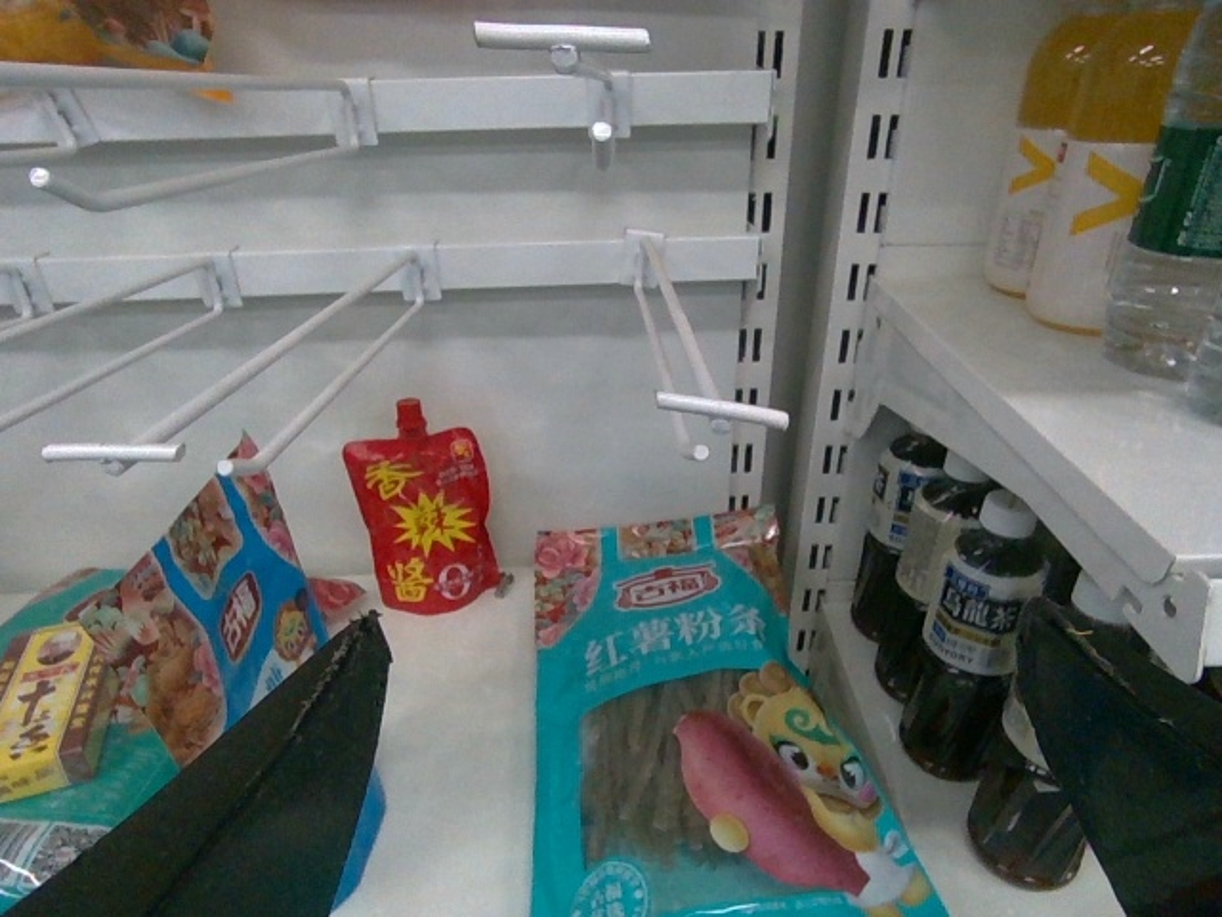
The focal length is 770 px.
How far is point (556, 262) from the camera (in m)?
0.504
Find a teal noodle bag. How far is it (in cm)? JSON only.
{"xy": [707, 747], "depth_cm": 42.5}
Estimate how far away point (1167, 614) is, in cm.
25.6
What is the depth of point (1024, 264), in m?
0.488
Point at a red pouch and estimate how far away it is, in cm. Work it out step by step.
Pixel: (424, 522)
Edges: (364, 522), (488, 488)
Span in pixels = sqrt((488 - 364)^2 + (522 - 488)^2) = 129 px
True span: about 9.3 cm
Depth = focal length * true span / span in pixels = 770 * 9.3 / 129 = 55.5 cm
